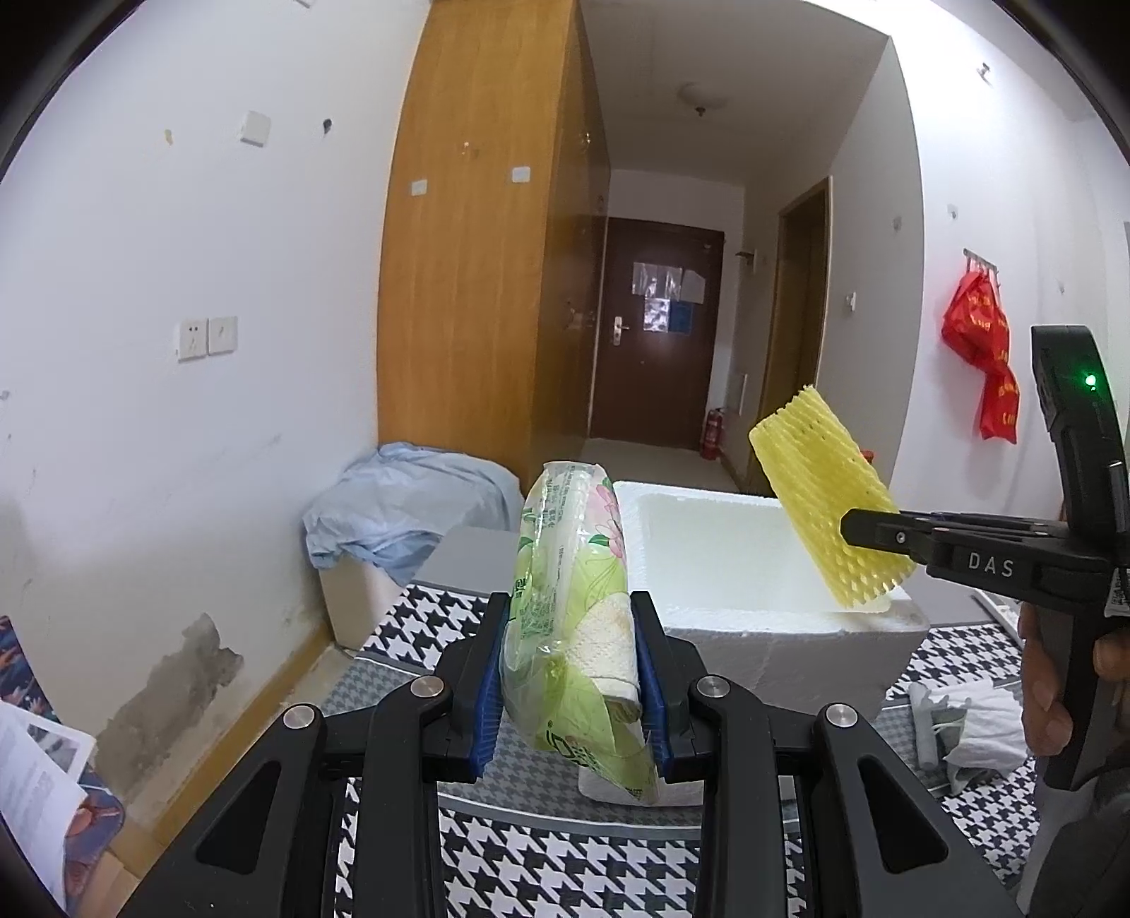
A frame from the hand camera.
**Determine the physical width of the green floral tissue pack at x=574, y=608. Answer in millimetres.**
31mm.

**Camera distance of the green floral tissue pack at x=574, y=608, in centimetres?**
10cm.

